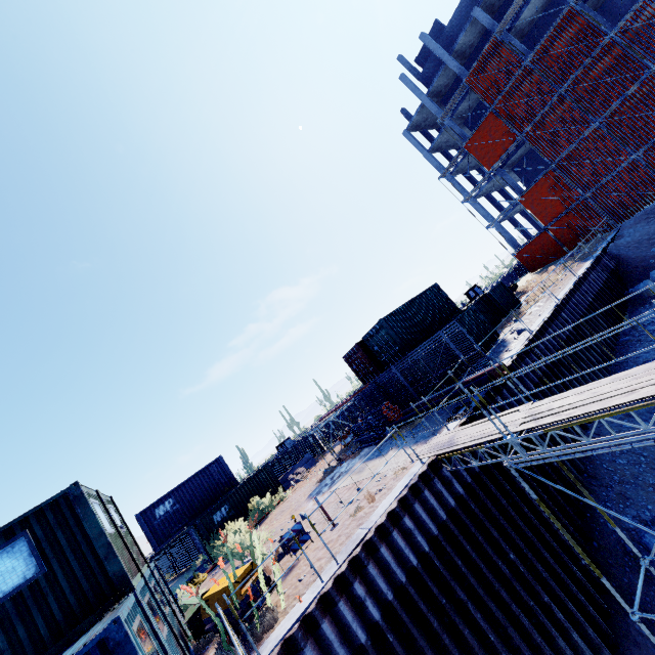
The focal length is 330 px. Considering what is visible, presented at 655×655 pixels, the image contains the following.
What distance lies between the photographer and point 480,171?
43.4 m

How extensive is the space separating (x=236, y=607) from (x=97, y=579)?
3141 mm

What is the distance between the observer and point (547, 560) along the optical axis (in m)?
9.61

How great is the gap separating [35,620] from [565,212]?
41983mm

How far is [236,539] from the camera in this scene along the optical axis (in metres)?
17.9

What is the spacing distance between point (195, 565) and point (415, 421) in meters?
18.1

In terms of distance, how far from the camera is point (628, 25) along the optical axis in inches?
984

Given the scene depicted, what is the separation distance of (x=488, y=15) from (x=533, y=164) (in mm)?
14525

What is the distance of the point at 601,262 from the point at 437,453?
20.7 m

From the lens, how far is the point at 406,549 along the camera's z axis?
27.1 feet

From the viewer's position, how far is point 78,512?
23.2ft

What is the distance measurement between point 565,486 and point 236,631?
11.2m

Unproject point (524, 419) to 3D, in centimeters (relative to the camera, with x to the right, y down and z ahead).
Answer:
(474, 220, 788)

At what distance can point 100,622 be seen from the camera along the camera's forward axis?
18.9 ft

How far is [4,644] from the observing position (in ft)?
19.2

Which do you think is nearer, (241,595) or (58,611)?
(58,611)

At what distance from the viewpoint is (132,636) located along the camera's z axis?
5223 mm

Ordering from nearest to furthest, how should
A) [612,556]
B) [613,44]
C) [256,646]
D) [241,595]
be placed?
[256,646] → [241,595] → [612,556] → [613,44]

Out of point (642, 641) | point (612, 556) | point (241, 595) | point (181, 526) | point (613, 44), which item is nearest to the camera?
point (241, 595)

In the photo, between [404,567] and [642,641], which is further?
[642,641]

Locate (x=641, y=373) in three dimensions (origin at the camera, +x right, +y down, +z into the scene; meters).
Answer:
(5.95, 0.86, 6.21)

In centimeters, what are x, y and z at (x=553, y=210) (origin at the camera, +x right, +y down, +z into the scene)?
(2157, -1120, 3130)

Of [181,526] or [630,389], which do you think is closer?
[630,389]
